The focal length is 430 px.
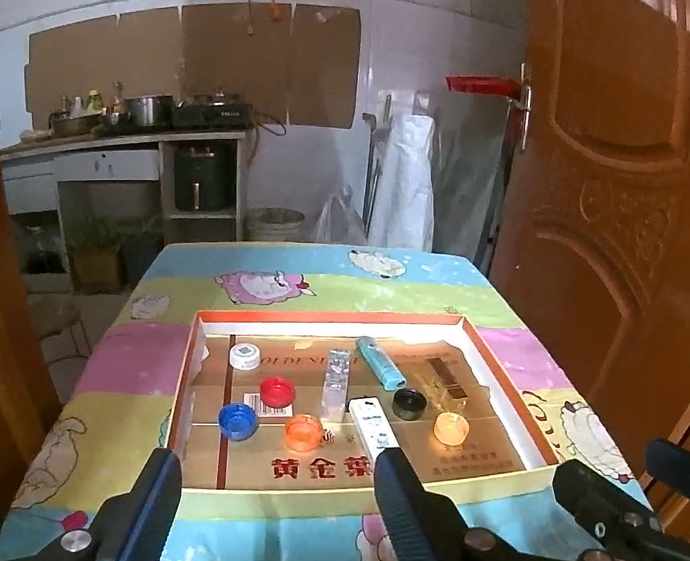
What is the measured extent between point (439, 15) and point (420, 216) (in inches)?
49.73

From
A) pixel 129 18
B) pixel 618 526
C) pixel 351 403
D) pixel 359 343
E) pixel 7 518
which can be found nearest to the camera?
pixel 618 526

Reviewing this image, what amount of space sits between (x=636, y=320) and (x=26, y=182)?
7.028 feet

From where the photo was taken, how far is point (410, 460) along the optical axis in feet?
1.02

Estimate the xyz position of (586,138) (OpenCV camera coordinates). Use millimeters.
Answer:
(531, -324, 783)

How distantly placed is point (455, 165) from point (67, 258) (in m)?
1.77

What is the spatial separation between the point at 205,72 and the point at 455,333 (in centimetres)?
196.3

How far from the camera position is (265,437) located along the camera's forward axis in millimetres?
314

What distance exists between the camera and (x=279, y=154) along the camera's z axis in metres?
2.05

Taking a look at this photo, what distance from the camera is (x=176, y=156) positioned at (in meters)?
1.65

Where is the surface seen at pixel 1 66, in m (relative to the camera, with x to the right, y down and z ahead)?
(-1.843, -1.351, 1.597)

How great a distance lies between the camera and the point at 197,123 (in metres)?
1.52

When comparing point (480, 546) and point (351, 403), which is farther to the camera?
point (351, 403)

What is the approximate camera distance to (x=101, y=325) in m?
1.52

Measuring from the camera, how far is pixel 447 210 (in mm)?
1749

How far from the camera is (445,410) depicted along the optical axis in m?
0.37

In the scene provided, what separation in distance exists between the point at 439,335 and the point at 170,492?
410 millimetres

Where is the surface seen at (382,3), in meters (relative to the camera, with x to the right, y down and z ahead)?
(0.249, -1.442, 1.854)

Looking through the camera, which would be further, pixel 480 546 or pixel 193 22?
pixel 193 22

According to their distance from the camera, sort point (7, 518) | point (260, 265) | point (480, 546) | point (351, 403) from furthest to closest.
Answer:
1. point (260, 265)
2. point (351, 403)
3. point (7, 518)
4. point (480, 546)

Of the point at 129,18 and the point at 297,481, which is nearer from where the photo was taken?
the point at 297,481

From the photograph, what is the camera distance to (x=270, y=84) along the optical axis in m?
1.96

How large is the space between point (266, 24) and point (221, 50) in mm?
260
